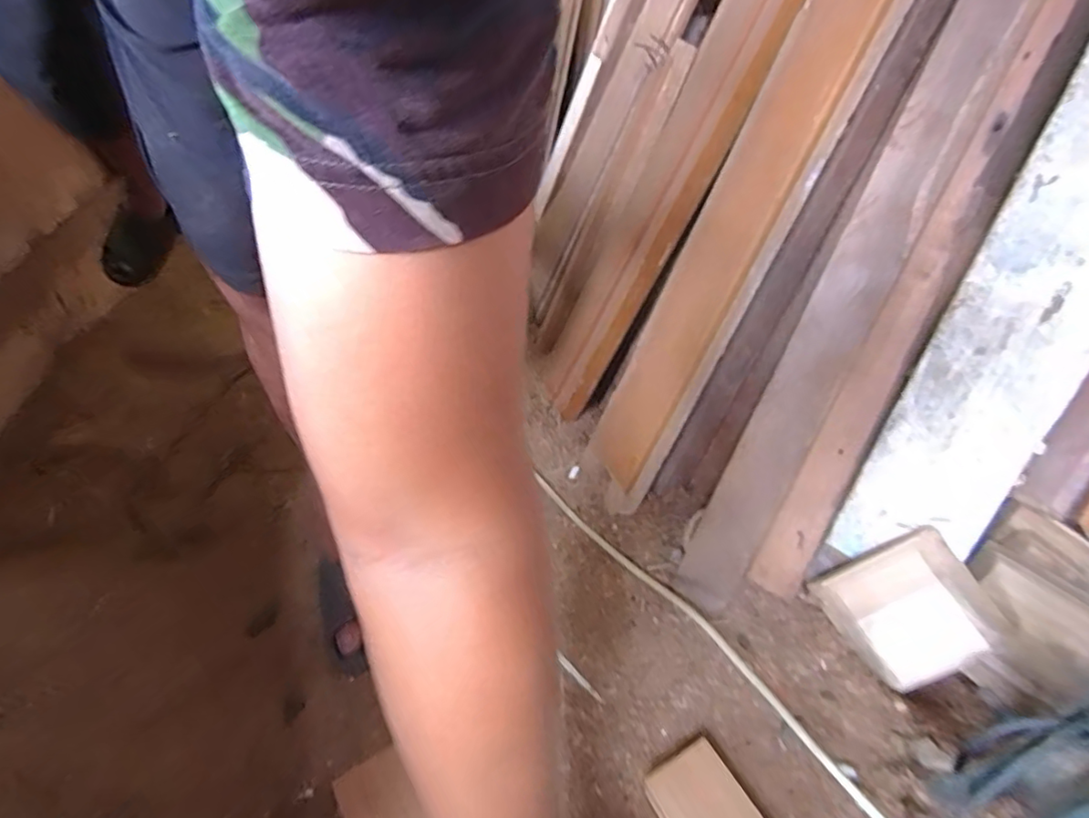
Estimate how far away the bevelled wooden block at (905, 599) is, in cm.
62.0
